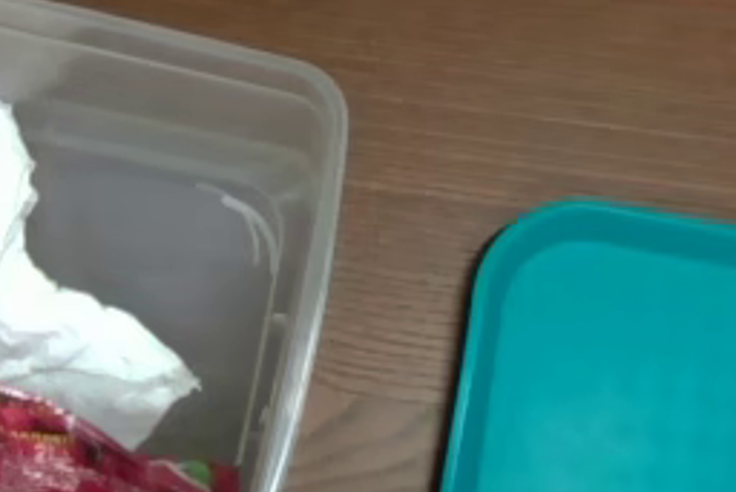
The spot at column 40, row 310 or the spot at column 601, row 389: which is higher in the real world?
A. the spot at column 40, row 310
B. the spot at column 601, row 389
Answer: A.
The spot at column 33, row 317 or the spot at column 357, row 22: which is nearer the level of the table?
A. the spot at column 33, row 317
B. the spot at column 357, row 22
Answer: B.
